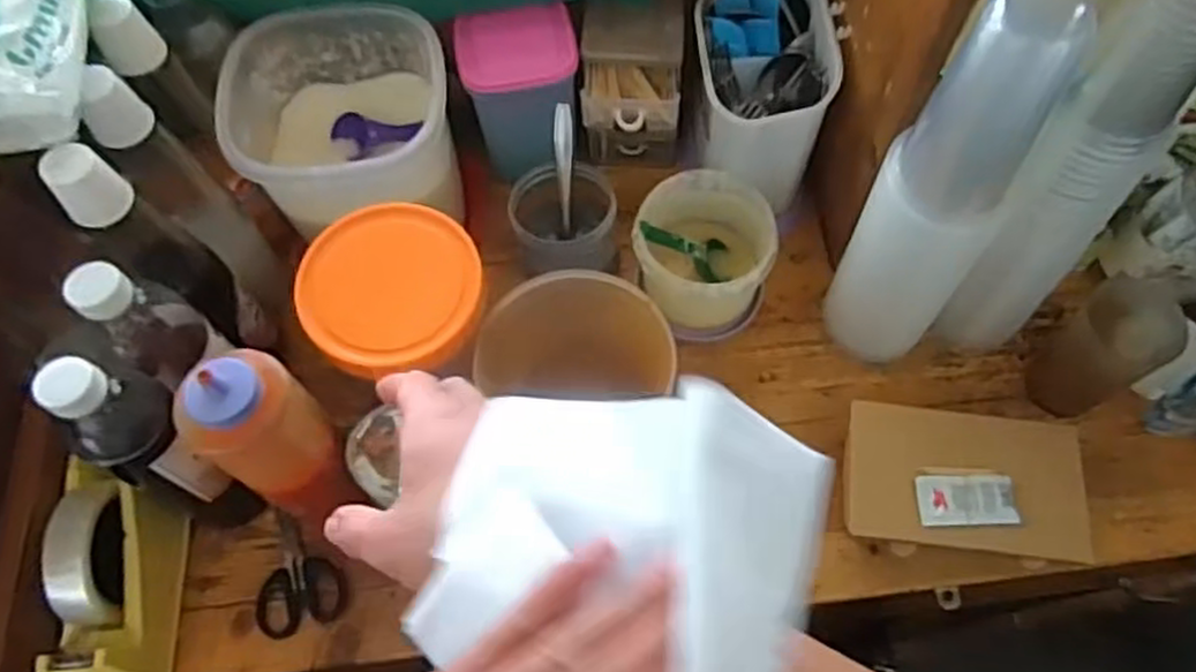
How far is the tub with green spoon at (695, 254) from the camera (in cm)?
73.7
